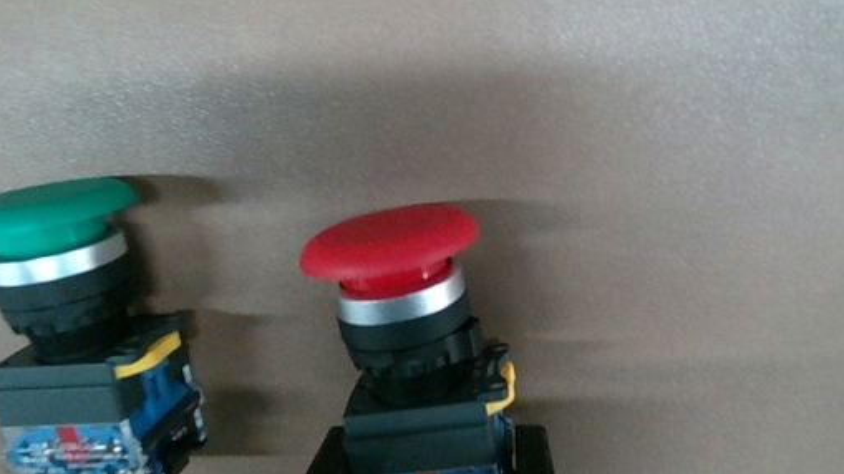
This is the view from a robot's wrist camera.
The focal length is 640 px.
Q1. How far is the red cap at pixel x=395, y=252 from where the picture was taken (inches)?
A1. 5.3 inches

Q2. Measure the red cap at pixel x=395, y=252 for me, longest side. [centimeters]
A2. 3.8 centimeters

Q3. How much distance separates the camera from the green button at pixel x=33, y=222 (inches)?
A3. 5.5 inches

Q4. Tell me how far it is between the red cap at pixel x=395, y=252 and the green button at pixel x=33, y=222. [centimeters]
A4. 8.1 centimeters

